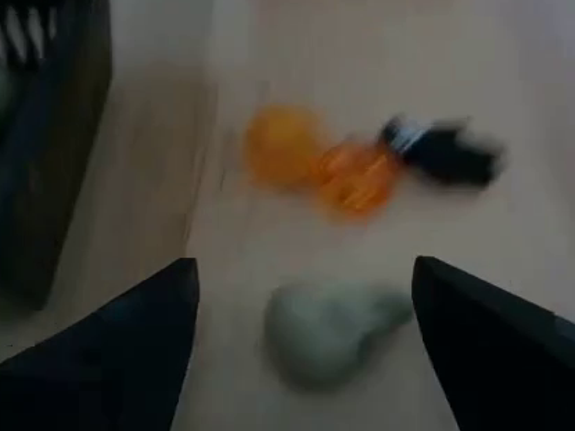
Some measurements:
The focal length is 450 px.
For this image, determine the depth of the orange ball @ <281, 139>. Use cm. 12.9
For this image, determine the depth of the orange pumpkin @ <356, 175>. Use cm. 12.7
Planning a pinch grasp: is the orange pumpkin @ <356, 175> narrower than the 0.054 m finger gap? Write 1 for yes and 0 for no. 1
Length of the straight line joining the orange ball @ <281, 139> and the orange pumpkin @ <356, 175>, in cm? 2.3
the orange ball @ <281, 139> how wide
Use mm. 22
